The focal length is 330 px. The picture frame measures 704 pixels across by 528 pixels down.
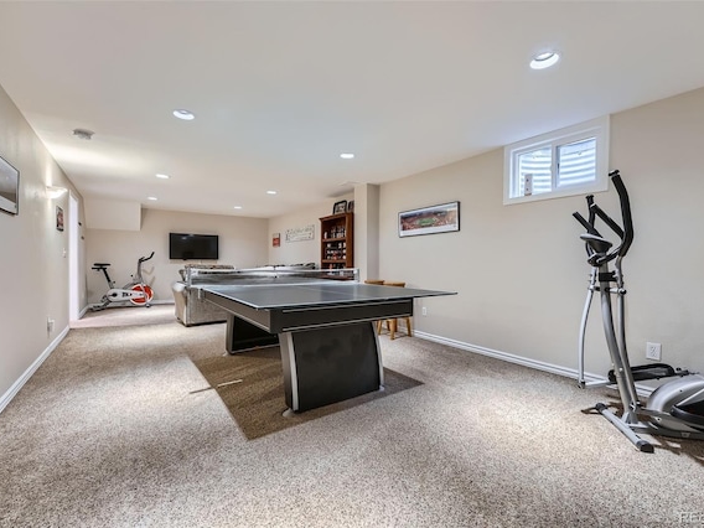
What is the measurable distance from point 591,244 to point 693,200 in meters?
0.96

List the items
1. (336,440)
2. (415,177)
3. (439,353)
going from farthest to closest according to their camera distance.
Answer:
(415,177)
(439,353)
(336,440)

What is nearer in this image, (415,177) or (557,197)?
(557,197)

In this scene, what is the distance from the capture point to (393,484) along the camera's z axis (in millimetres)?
1530

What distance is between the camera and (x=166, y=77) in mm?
2237

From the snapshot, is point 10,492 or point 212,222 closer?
point 10,492

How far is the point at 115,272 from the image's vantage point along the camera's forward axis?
7603mm

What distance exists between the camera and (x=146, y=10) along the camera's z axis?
5.39 feet

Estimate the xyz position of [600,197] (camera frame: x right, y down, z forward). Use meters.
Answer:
(2.11, -0.56, 2.71)

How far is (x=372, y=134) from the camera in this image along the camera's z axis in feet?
10.4

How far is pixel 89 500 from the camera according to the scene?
57.1 inches

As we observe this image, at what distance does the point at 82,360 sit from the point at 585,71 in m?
4.99

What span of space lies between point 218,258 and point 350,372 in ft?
23.7

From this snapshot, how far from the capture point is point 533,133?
305cm

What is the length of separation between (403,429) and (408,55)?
89.4 inches

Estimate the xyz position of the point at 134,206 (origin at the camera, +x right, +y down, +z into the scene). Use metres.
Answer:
(-4.70, -1.24, 7.29)

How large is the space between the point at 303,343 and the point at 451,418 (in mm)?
1124

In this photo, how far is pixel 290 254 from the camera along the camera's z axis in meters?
8.18

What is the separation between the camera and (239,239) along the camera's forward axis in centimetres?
905

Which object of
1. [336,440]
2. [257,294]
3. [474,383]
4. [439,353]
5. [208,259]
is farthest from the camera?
[208,259]

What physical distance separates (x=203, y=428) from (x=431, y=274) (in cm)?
312

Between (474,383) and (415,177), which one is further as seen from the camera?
(415,177)

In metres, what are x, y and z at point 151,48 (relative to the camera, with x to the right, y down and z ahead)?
(-1.15, -1.24, 1.94)
